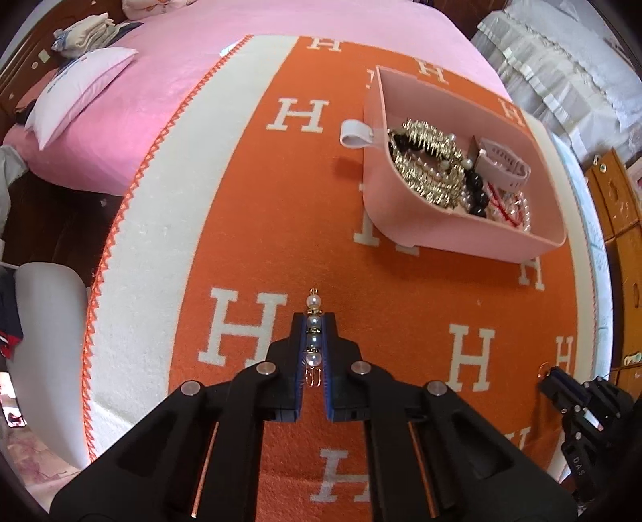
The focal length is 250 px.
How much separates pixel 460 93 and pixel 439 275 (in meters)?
0.27

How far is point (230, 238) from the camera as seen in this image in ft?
0.48

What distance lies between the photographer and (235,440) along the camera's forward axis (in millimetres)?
46

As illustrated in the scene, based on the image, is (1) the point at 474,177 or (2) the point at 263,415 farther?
(1) the point at 474,177

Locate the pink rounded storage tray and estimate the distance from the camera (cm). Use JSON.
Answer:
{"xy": [474, 237], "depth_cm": 12.9}

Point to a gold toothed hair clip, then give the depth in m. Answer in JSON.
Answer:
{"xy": [425, 165], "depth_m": 0.170}

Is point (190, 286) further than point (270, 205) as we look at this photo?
No

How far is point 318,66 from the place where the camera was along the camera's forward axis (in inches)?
8.58

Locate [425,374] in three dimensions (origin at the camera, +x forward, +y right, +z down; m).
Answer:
(0.128, 0.067, 0.074)

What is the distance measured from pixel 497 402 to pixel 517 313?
0.07 m

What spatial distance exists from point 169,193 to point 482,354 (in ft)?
0.82

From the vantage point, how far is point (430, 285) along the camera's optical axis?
0.480ft

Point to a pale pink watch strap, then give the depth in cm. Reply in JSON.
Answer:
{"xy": [506, 163], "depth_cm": 17.2}

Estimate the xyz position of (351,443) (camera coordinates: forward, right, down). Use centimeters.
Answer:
(11.1, 2.1, 11.1)

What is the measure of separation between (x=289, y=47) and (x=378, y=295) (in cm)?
30.8

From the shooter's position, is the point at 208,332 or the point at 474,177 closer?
the point at 208,332

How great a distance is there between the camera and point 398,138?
161 mm

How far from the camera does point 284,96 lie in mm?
194

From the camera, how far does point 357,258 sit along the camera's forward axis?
5.84 inches

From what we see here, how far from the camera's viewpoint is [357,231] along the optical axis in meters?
0.15

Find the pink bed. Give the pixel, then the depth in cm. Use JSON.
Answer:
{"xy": [169, 84], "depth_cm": 38.1}
